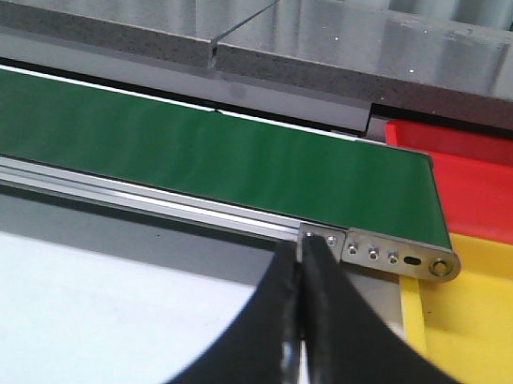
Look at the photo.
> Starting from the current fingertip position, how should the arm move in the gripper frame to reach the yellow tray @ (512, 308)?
right 16.9 cm, down 18.2 cm and forward 21.0 cm
